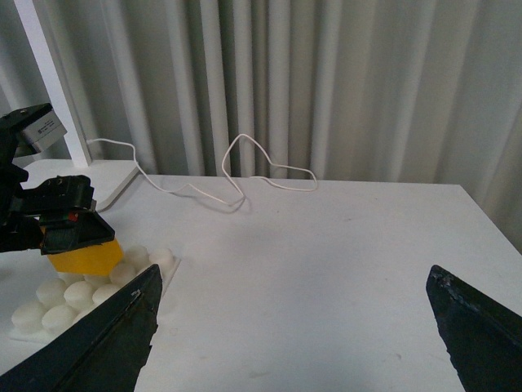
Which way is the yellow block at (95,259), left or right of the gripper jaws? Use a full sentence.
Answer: Aligning the TCP with the yellow block at (95,259) requires a shift to the left.
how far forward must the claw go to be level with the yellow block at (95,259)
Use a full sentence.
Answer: Depth-wise, along the approach, the yellow block at (95,259) lies in front of the fingers by 16.4 centimeters.
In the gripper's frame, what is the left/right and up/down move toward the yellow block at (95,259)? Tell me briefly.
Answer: Shift 16.9 centimeters left and 13.5 centimeters down.
